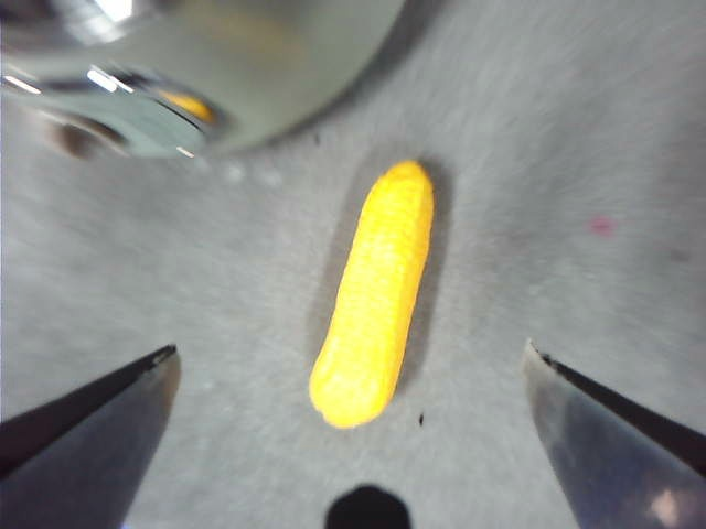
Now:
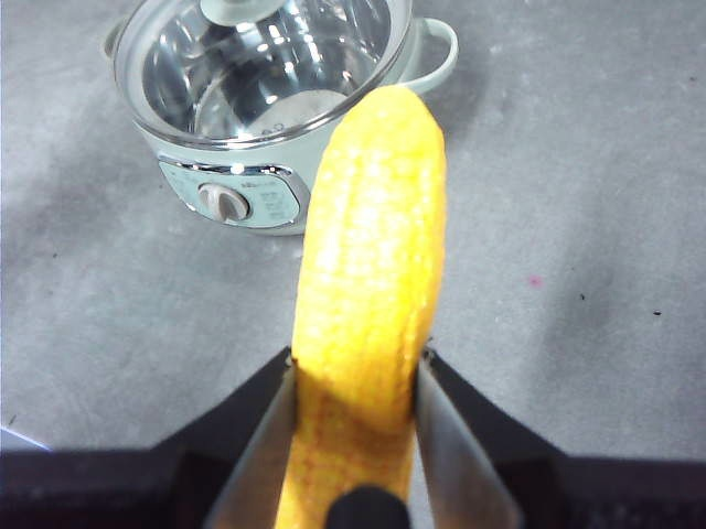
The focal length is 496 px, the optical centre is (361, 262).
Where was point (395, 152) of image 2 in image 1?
moved
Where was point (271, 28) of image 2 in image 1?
out of view
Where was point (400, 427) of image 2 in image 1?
moved
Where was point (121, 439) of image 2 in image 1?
hidden
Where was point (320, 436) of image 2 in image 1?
moved
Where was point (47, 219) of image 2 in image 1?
out of view
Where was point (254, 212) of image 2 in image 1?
[132, 141]
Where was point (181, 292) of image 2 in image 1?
[82, 234]
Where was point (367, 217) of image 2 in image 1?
moved
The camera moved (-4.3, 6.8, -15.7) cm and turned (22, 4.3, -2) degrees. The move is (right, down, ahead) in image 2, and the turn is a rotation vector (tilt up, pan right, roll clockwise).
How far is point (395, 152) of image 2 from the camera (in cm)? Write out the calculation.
In image 1: it moved, so can't triangulate
Depth by eye ≈ 11.2 cm
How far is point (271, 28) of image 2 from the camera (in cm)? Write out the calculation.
In image 1: out of view, so can't triangulate
Depth by eye ≈ 46.1 cm
